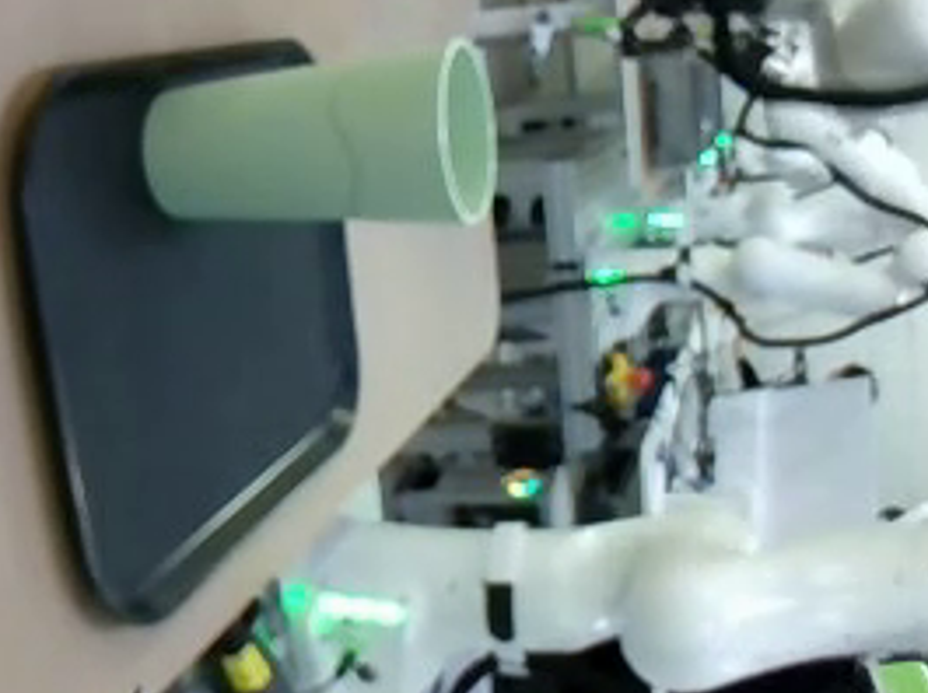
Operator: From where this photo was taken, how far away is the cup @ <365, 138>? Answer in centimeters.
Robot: I'd say 57.3 centimeters.
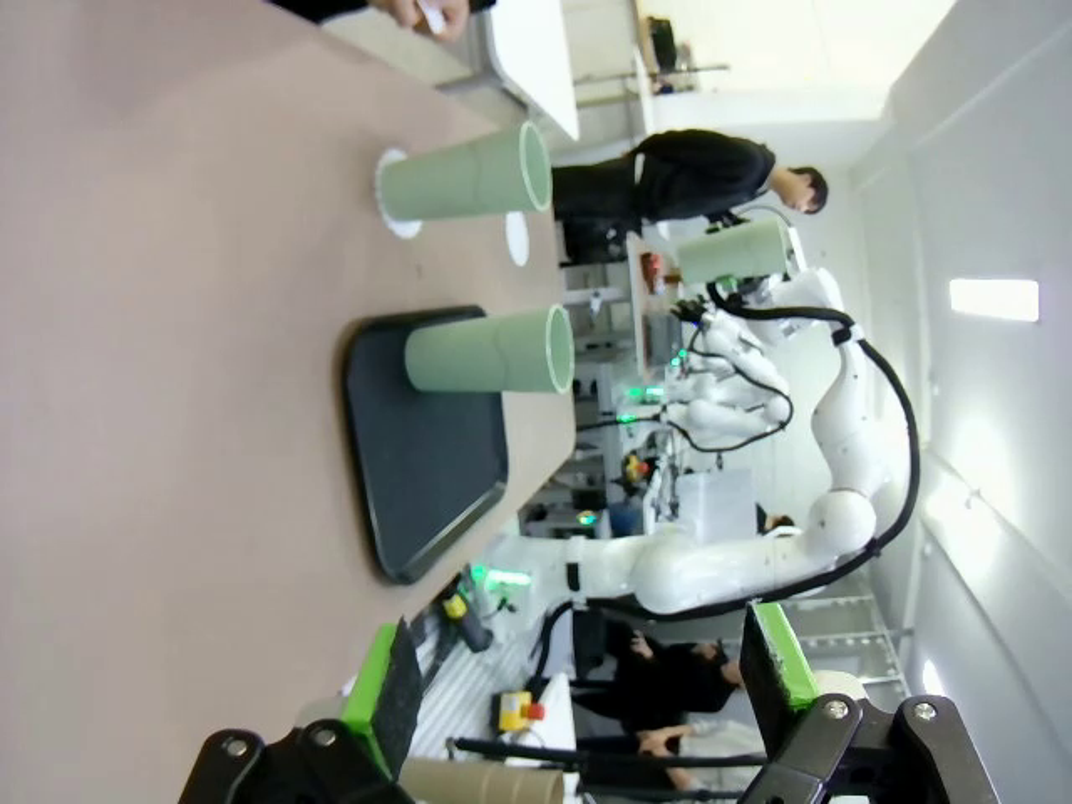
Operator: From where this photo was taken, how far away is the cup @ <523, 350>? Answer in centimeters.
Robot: I'd say 56.8 centimeters.
